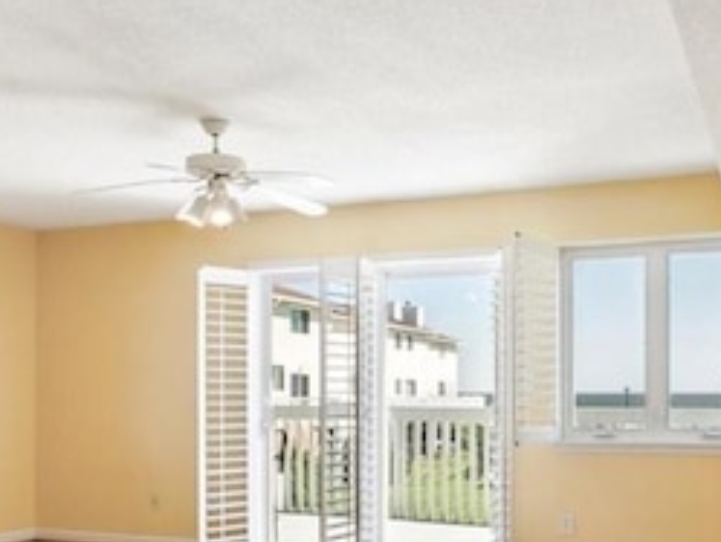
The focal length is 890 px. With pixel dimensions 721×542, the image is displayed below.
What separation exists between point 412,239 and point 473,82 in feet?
7.28

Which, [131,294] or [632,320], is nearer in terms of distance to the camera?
[632,320]

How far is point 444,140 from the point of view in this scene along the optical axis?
14.7ft

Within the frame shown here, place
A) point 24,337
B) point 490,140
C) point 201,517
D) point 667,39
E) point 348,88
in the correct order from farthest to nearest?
point 24,337 > point 201,517 > point 490,140 > point 348,88 > point 667,39

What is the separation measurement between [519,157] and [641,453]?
1.85 meters

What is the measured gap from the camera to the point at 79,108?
13.6ft

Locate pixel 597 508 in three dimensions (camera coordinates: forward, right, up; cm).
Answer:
(506, 143, -142)

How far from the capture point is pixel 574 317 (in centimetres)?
540

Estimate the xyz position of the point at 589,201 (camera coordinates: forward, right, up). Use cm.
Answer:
(536, 139, 40)

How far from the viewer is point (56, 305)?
7.05 metres

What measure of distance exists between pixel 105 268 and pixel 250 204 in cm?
149

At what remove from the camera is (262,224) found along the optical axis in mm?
6377

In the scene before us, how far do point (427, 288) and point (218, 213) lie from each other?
7.04 ft

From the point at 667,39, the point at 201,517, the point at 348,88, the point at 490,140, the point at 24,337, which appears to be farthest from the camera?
the point at 24,337

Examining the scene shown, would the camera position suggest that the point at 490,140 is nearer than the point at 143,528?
Yes

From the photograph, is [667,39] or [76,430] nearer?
[667,39]

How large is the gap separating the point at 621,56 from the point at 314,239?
3112 mm

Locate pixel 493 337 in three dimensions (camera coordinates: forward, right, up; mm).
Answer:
(5462, 839, -426)

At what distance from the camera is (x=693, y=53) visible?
8.36ft

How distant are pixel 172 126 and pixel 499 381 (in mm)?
2365

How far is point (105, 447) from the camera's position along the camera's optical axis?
6.68m

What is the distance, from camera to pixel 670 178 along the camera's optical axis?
5.14m

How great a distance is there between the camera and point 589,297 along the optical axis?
538cm
